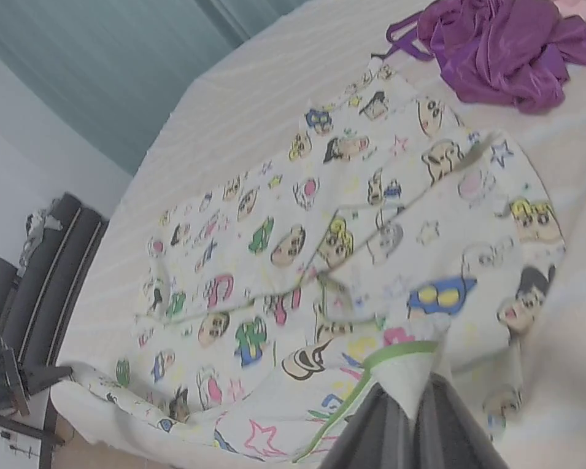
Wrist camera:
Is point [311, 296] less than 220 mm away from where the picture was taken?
no
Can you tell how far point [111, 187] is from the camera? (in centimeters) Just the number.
248.3
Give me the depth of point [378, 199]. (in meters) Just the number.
0.300
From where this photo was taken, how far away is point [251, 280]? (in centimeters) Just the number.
36.7
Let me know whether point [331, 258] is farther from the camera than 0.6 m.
no
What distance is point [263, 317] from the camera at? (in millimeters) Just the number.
329
